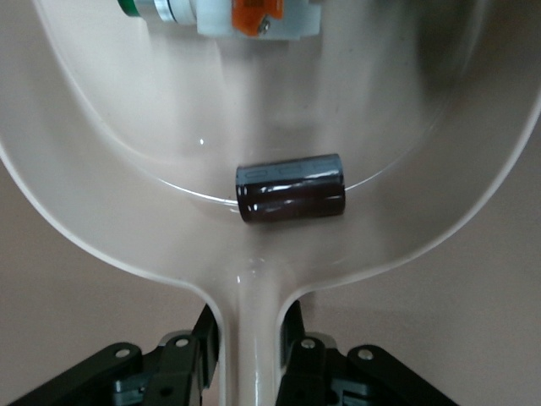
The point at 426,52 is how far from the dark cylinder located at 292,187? around 0.093 m
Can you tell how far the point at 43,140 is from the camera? around 0.143 m
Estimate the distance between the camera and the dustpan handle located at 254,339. around 0.141 m
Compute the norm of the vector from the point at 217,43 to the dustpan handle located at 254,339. around 0.140 m
